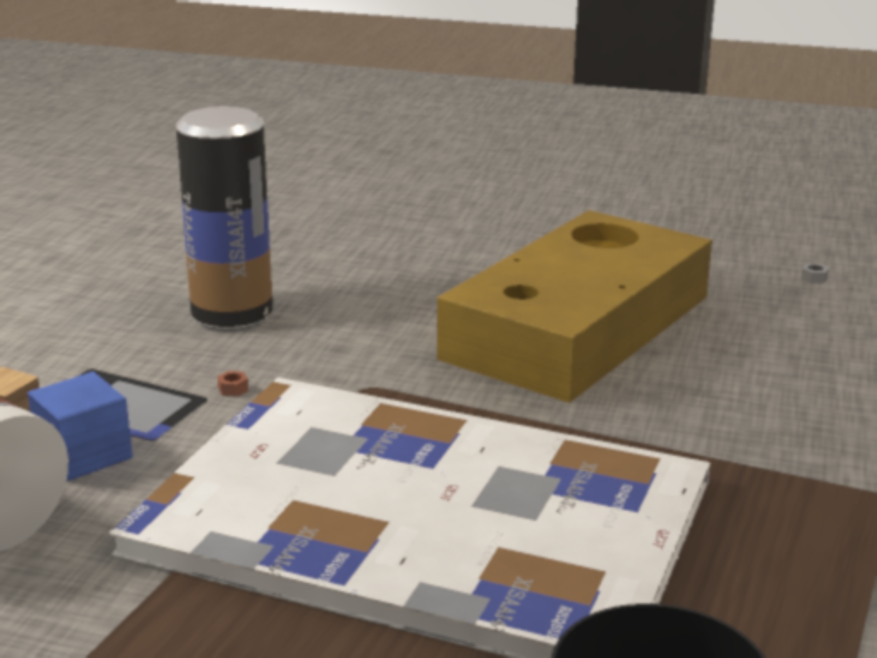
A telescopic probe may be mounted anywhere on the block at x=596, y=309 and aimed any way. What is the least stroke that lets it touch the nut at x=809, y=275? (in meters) 0.08
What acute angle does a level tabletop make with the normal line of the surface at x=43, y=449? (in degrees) 0
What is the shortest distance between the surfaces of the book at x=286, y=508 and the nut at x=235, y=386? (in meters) 0.02
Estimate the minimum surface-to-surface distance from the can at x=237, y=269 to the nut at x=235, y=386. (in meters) 0.07
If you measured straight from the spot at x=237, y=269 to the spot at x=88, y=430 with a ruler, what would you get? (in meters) 0.18
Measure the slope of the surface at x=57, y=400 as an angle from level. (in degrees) 0
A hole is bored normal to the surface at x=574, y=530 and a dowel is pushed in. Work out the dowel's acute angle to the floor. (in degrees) 90
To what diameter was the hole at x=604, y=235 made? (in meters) 0.05
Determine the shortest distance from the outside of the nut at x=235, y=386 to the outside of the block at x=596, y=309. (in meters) 0.12
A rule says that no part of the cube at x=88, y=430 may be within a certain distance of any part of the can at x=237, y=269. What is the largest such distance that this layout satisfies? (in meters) 0.13
